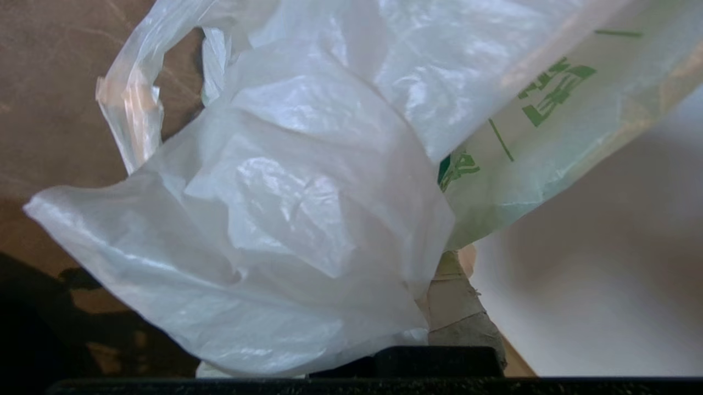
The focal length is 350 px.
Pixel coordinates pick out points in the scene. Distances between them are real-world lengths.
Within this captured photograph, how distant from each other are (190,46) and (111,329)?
40.8 centimetres

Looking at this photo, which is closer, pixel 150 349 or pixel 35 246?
pixel 35 246

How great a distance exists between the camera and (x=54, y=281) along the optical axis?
1.422ft

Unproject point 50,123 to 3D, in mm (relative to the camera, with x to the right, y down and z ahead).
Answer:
(-299, -73, 350)

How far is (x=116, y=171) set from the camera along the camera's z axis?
1.299 ft

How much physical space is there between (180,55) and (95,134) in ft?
0.403

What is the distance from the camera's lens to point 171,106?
38.4cm

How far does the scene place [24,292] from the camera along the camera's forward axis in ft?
1.395

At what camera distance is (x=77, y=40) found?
1.070 feet

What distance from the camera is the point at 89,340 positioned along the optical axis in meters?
0.493

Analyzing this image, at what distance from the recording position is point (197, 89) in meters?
0.386

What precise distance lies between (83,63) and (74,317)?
0.335 metres

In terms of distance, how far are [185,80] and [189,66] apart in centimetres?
1.6

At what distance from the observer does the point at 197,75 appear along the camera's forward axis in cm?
38.0

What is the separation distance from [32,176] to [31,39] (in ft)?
0.453

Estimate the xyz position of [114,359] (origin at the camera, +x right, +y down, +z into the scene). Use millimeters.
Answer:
(-353, 241, 524)

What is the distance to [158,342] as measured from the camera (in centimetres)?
54.2

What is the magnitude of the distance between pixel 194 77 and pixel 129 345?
41.0 centimetres

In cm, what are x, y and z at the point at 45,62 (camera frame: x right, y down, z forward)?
(-28.2, -12.4, 32.5)
